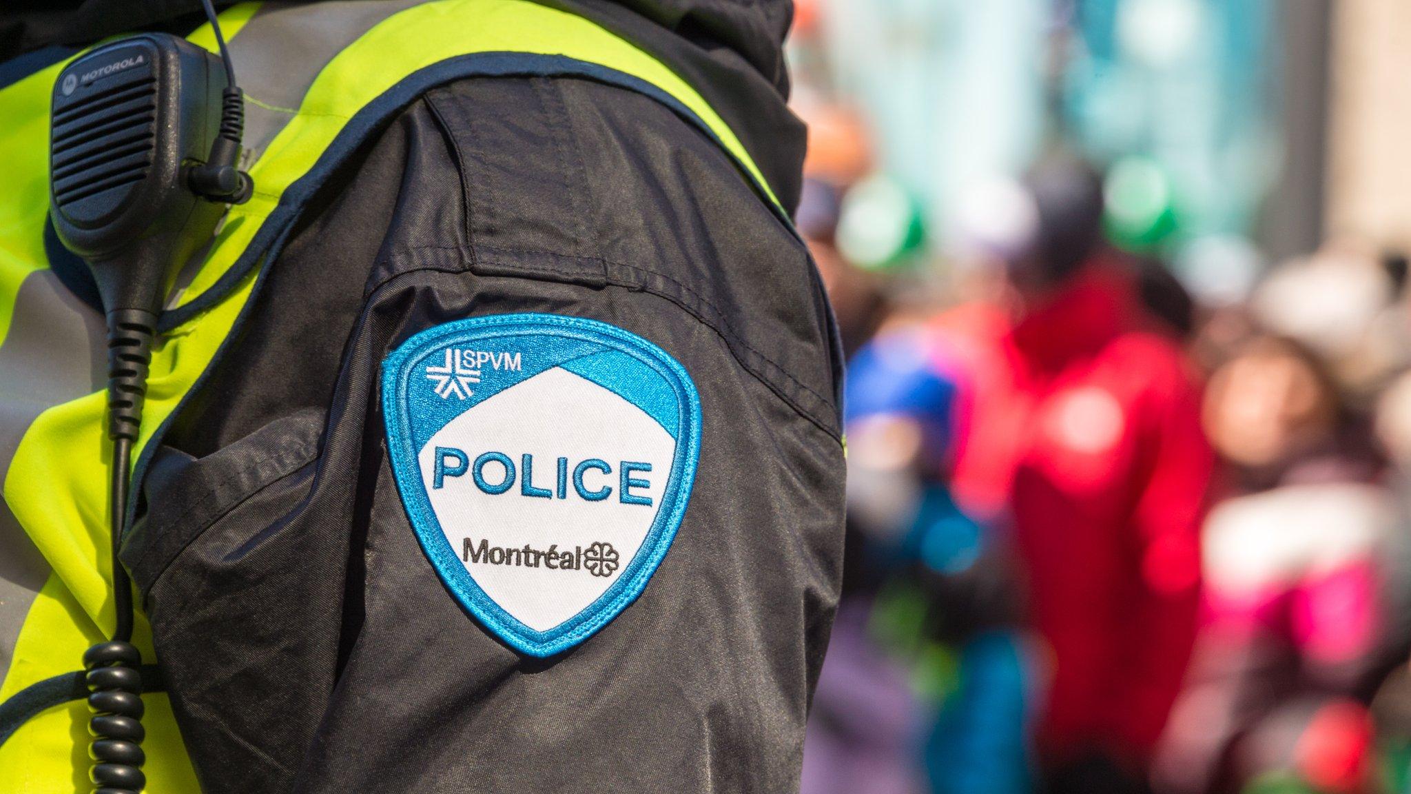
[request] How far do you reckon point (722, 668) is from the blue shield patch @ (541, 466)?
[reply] 8.5cm
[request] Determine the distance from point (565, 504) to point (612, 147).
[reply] 13.7cm
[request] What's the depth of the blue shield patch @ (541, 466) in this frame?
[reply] 75.5cm
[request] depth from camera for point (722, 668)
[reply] 75.9cm
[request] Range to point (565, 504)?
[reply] 75.6cm
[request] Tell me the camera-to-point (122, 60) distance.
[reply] 84.7cm
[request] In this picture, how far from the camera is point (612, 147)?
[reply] 82.3cm
